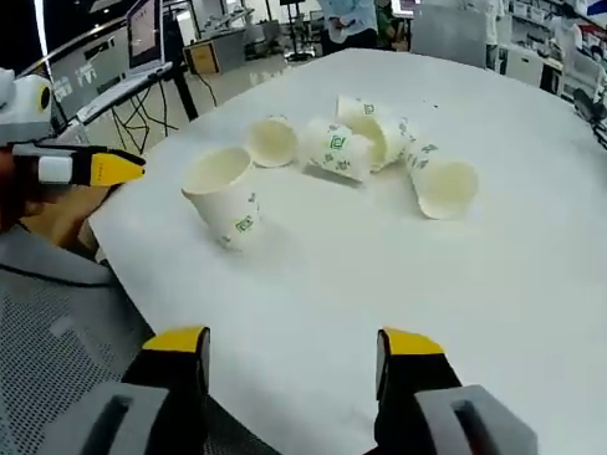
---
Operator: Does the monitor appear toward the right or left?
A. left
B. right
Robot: A.
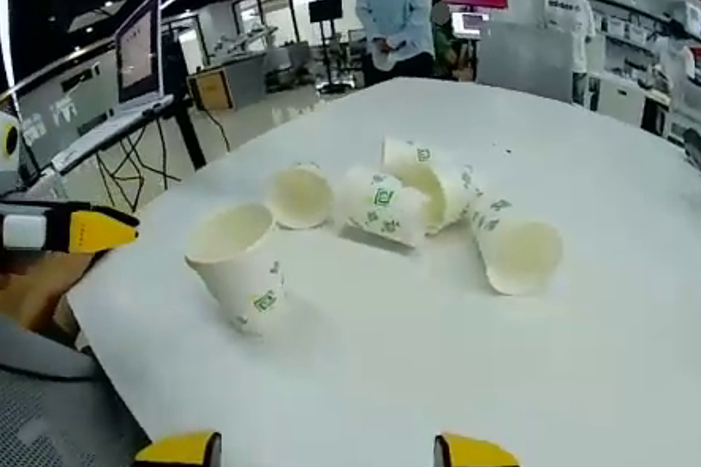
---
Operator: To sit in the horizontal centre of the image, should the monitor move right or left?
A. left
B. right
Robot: B.
